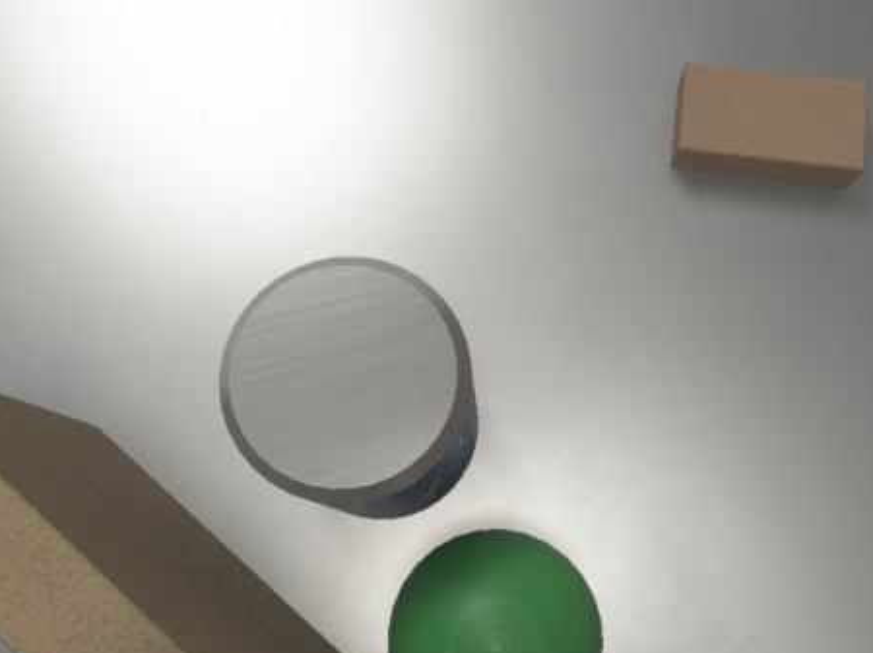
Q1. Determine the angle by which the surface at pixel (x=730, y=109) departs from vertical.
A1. 90 degrees

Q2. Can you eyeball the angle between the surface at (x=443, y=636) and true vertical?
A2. 64 degrees

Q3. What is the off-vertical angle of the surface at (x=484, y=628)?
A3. 80 degrees

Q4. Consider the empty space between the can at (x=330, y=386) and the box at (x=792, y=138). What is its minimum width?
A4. 125 millimetres

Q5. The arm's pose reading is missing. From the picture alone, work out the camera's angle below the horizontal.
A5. 76 degrees

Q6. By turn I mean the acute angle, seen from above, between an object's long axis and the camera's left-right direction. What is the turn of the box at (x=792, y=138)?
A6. 8 degrees

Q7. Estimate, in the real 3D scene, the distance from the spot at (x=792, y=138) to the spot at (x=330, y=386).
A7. 224 millimetres

